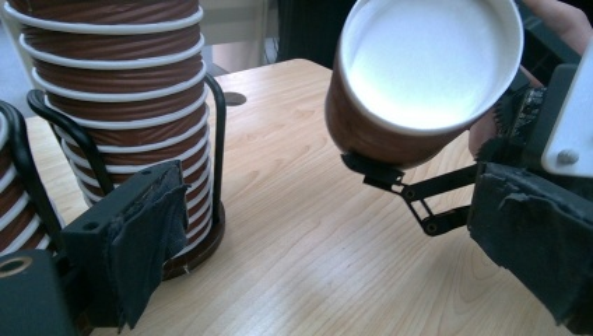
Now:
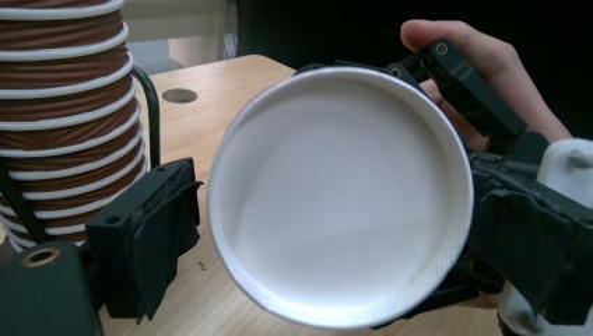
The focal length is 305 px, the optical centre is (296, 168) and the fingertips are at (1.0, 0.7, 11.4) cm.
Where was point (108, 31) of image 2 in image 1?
[190, 41]
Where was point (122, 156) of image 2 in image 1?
[193, 153]
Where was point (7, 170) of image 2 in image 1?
[105, 164]
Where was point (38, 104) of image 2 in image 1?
[132, 106]
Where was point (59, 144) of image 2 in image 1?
[146, 142]
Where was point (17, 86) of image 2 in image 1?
[118, 90]
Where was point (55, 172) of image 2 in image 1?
[140, 167]
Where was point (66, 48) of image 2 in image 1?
[159, 57]
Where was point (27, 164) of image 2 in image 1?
[120, 159]
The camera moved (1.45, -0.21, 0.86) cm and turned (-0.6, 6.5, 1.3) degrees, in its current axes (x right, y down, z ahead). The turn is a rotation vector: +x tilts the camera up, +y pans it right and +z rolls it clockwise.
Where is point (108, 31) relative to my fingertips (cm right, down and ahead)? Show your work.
Match in image 1: (190, 41)
Lens distortion: small
Corrected for the turn = (190, 41) rotated by (0.6, -6.5, -1.3) degrees = (146, 34)
Disparity in x = 146 - 108 = 38 px
Pixels from centre = 146 - 296 = -150 px
Depth = (focal length · move right - pixels from centre · move ahead) / disparity = (305 · 1.45 - (-150) · 0.86) / 38 = (442.25 - (-129)) / 38 = 571.25 / 38 = 15.0 cm
Right of the camera ≈ -9.4 cm
Down from the camera ≈ -6.8 cm
From the fingertips = (right, down, depth) - fingertips = (-9.4, -6.8, 15.0) - (1.0, 0.7, 11.4) = (-10.4, -7.5, 3.6) cm
Would closing now pinch that exact spot? no
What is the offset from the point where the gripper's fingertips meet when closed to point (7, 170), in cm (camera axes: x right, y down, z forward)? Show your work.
Match in image 1: (105, 164)
Lens distortion: small
Corrected for the turn = (105, 164) rotated by (0.6, -6.5, -1.3) degrees = (53, 165)
Disparity in x = 53 - 7 = 46 px
Pixels from centre = 53 - 296 = -243 px
Depth = (focal length · move right - pixels from centre · move ahead) / disparity = (305 · 1.45 - (-243) · 0.86) / 46 = (442.25 - (-208.98)) / 46 = 651.23 / 46 = 14.2 cm
Right of the camera = (x - centre x) · depth / focal length = (7 - 296) · 14.2 / 305 = -13.5 cm
Down from the camera = (y - centre y) · depth / focal length = (170 - 168) · 14.2 / 305 = 0.1 cm
From the fingertips = (right, down, depth) - fingertips = (-13.5, 0.1, 14.2) - (1.0, 0.7, 11.4) = (-14.5, -0.6, 2.8) cm
Would closing now pinch that exact spot? no
